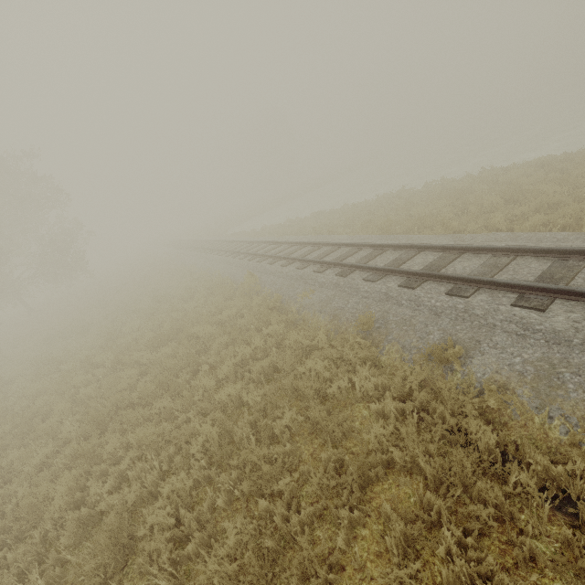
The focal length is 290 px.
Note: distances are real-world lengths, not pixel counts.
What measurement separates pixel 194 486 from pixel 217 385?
2.65 metres

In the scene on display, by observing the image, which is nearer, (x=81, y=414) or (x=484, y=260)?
(x=484, y=260)

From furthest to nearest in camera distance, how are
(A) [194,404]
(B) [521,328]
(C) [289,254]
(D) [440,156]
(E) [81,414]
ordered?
(D) [440,156] → (C) [289,254] → (E) [81,414] → (A) [194,404] → (B) [521,328]

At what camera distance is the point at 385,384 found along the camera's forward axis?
5168 mm

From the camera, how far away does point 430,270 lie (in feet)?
24.1

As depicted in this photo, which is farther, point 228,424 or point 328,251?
point 328,251

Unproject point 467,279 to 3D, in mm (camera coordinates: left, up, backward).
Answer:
(-3649, 276, -6098)

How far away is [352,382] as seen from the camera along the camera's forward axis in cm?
584

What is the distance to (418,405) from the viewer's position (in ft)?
15.4

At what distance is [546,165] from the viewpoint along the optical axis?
43.0 feet

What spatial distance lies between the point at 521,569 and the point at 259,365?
16.3 feet

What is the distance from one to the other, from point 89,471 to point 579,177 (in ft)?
53.4

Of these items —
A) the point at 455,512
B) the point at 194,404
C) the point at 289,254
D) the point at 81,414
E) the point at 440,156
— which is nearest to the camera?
the point at 455,512

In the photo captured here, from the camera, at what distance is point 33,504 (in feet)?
16.9

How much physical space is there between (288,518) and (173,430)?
10.2 feet

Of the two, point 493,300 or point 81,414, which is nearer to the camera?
point 493,300

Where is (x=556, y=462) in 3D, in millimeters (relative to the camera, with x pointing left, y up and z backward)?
(-3027, -1957, -3357)

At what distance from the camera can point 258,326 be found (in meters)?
8.82

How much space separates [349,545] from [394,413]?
1821 millimetres
